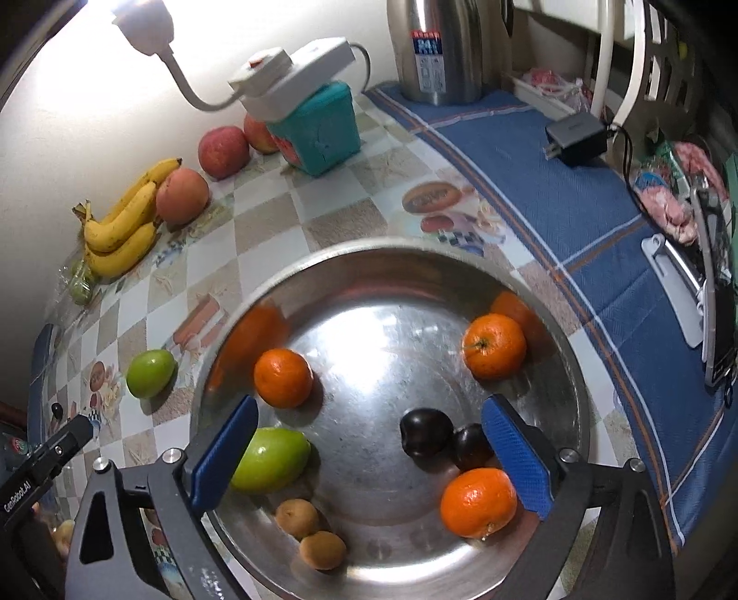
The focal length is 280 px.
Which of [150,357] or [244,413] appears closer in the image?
[244,413]

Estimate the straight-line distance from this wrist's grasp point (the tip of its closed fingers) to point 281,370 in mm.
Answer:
57

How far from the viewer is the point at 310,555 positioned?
116mm

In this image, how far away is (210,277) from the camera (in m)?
0.240

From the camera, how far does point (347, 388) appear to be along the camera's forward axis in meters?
0.176

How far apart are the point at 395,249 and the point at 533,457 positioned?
0.456ft

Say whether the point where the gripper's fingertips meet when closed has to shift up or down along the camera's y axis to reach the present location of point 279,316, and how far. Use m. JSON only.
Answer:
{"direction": "up", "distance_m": 0.037}

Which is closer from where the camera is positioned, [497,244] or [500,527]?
[500,527]

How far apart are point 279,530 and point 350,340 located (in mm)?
141

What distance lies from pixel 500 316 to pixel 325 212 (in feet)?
0.574

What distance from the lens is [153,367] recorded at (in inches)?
7.25

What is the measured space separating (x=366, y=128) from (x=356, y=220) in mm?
169

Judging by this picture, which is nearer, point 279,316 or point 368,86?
point 279,316

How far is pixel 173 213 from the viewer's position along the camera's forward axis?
26.4 cm

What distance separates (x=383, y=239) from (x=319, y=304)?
0.062 meters

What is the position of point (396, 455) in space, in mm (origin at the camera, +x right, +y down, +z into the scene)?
(17, 81, 153)

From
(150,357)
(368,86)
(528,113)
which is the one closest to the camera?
(150,357)

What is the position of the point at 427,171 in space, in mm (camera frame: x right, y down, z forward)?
(57, -138, 239)

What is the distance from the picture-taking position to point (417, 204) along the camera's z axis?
0.734 feet

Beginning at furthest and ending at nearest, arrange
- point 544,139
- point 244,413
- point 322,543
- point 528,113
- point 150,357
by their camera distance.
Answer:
point 528,113
point 544,139
point 150,357
point 322,543
point 244,413

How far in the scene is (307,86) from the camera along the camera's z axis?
0.181 meters

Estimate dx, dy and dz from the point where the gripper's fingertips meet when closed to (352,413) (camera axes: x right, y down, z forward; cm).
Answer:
(-1.1, 2.3, 3.9)

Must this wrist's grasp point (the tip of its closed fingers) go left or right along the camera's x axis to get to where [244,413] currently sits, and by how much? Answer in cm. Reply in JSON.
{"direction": "left", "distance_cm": 4.6}

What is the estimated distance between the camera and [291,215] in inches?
9.79

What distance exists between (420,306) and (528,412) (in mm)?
97

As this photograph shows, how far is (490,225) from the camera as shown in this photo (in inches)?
7.95

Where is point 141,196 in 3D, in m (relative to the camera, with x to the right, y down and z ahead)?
(-0.295, -0.157, 0.255)
